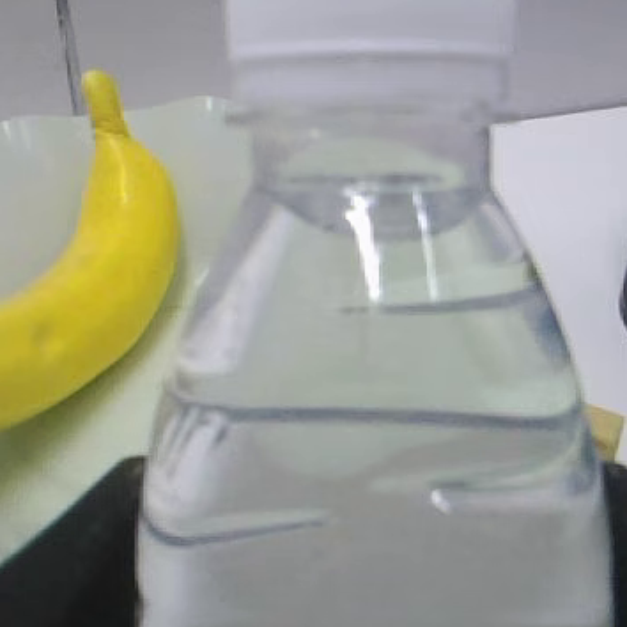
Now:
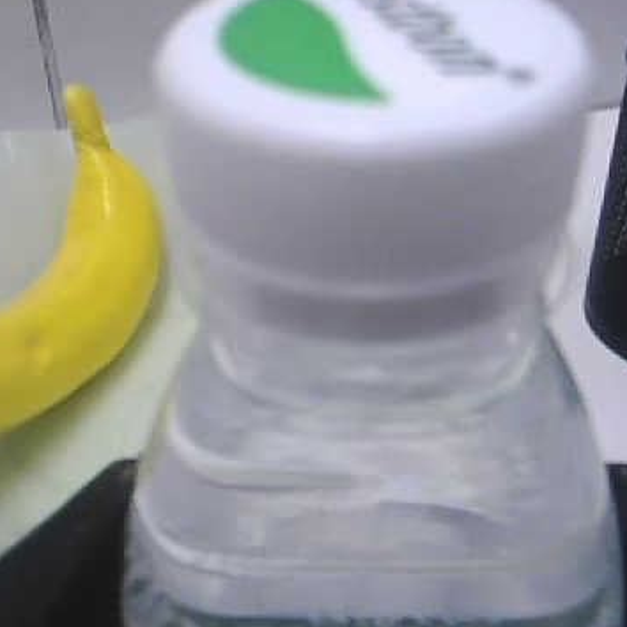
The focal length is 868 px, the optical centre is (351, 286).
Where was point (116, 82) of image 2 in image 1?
[134, 69]
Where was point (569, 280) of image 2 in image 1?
[603, 281]
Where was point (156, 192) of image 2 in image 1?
[174, 181]
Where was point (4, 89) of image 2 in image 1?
[19, 74]
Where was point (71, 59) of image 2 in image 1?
[89, 44]
